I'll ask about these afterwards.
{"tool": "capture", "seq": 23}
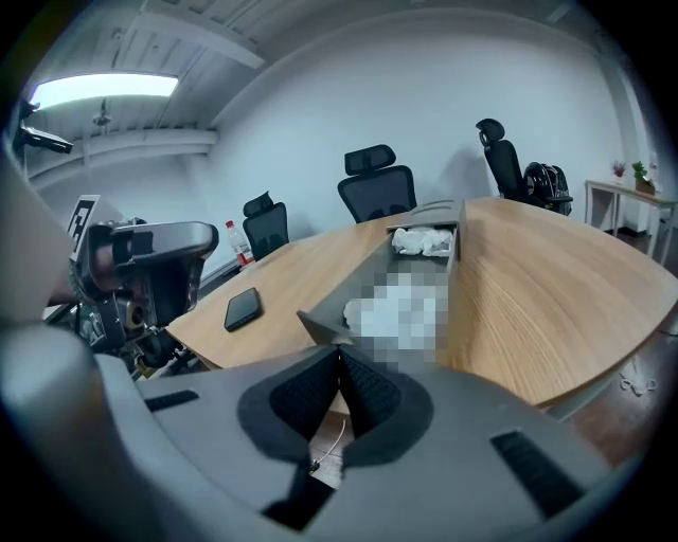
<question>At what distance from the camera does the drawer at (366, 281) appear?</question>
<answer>About 0.21 metres.</answer>
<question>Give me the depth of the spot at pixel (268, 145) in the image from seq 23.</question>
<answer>About 1.46 metres.</answer>
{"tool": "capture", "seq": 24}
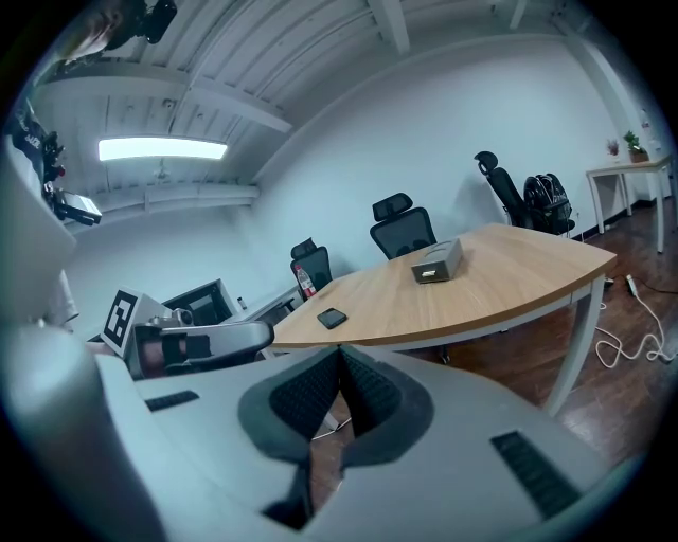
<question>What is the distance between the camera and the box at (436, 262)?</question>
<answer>About 0.43 metres.</answer>
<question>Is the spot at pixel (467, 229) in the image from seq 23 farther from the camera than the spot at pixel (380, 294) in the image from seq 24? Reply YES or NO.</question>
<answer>NO.</answer>
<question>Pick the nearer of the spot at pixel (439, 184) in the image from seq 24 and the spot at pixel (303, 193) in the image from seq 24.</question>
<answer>The spot at pixel (439, 184) in the image from seq 24.</answer>
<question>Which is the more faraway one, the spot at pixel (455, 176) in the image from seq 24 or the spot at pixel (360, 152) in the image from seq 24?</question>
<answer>The spot at pixel (360, 152) in the image from seq 24.</answer>
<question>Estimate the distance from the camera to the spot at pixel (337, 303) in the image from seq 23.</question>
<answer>About 0.17 metres.</answer>
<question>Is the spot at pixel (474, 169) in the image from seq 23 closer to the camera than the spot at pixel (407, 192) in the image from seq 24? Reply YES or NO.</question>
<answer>YES.</answer>
